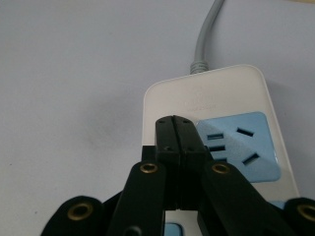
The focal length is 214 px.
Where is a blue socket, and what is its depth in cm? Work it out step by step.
Location: (238, 145)
Edge pixels: (214, 157), (272, 141)
Apparent size = sqrt((272 - 214)^2 + (157 - 141)^2) = 60 px
Physical size: about 2.7 cm
Depth = focal length * physical size / apparent size = 214 * 2.7 / 60 = 9.6 cm
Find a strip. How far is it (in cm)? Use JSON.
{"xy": [218, 98], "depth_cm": 11.6}
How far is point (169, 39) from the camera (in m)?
0.189
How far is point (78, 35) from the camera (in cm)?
24.5
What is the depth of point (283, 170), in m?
0.090
